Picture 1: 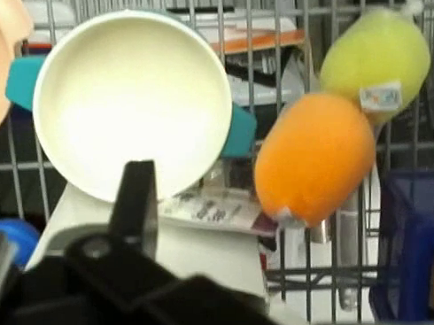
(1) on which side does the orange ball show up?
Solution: Right.
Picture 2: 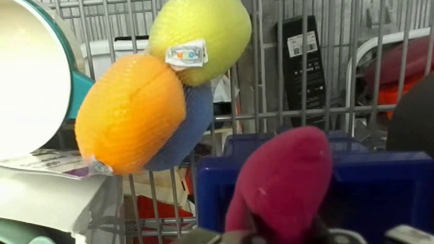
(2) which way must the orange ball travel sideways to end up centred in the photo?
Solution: Right.
